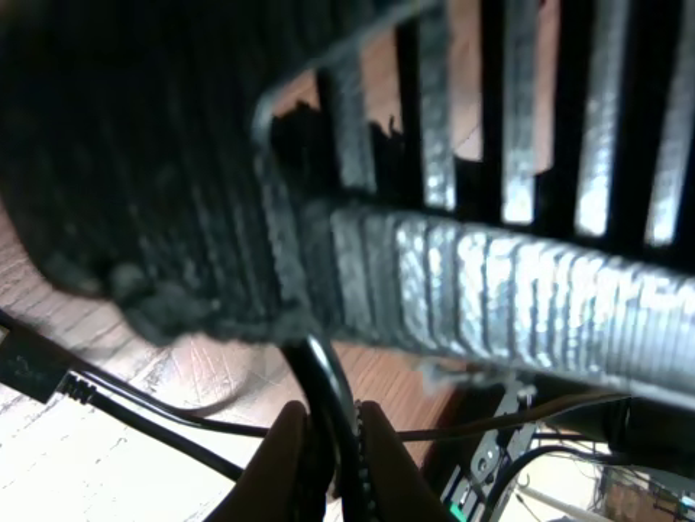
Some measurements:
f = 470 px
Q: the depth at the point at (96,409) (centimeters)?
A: 16.7
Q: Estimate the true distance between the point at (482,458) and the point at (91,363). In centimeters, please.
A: 27.5
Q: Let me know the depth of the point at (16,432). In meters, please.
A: 0.150
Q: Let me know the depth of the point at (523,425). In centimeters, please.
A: 35.8
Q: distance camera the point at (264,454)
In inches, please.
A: 2.7
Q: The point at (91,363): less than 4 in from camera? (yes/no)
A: No
